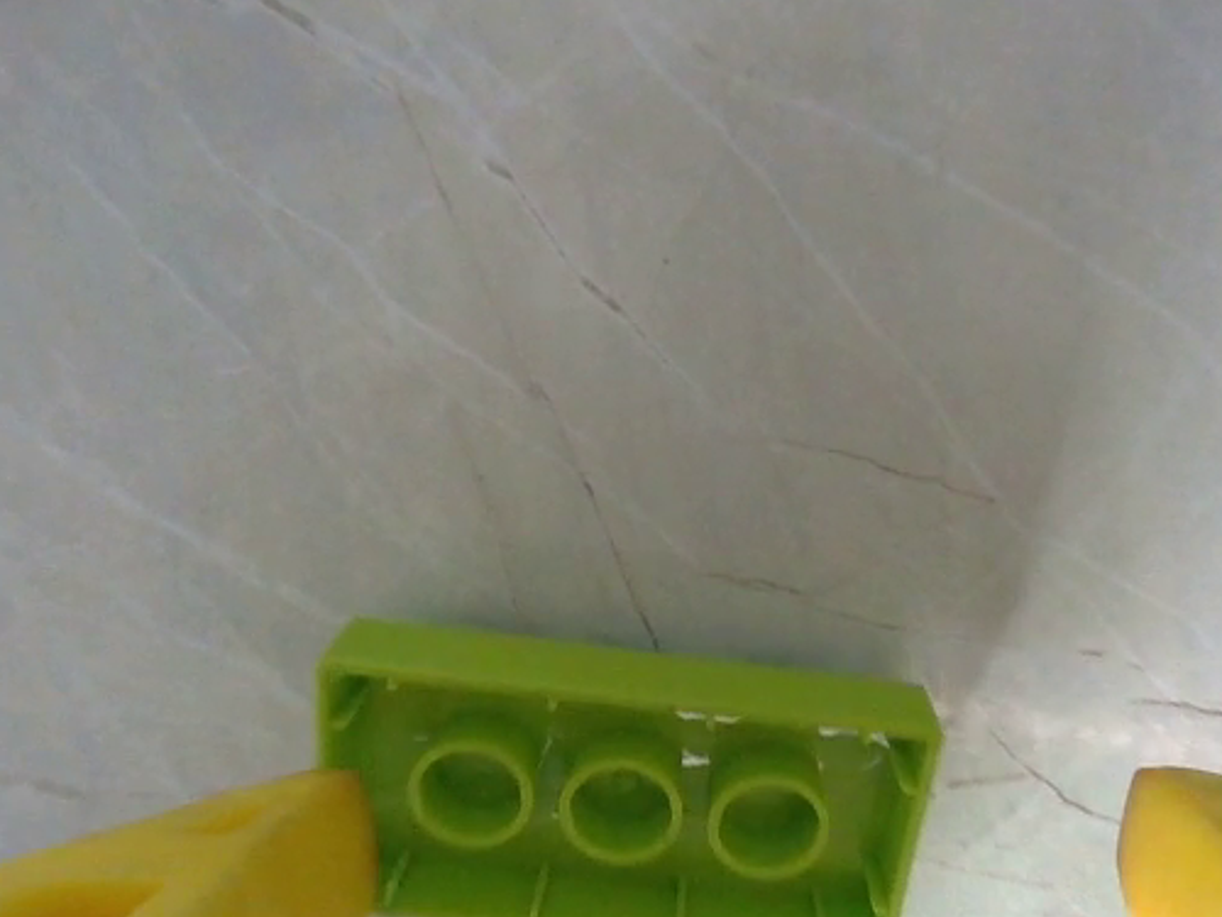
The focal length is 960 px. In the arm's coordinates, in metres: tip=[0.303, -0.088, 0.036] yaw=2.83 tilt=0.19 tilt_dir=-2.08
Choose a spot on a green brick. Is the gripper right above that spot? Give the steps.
Green brick: at (580, 788)
Going straight down, the gripper lands at: (740, 775)
Offset right in the picture ≈ -0.018 m
Offset up in the picture ≈ -0.004 m
Picture right, in the arm's axes = (cos(yaw), sin(yaw)) = (cos(2.83), sin(2.83)) = (-0.952, 0.307)
Picture up, in the arm's axes = (-sin(yaw), cos(yaw)) = (-0.307, -0.952)
Move = offset right * picture right + offset up * picture up = -0.018 * (-0.952, 0.307) + (-0.004) * (-0.307, -0.952) = (0.018, -0.002) m
Target = tip + move = (0.303, -0.088) + (0.018, -0.002) = (0.321, -0.090) m
Length of the move = sqrt(0.018^2 + (-0.002)^2) = 0.018 m
Lined up (within 0.02 m)? 0.018 < 0.02, so yes
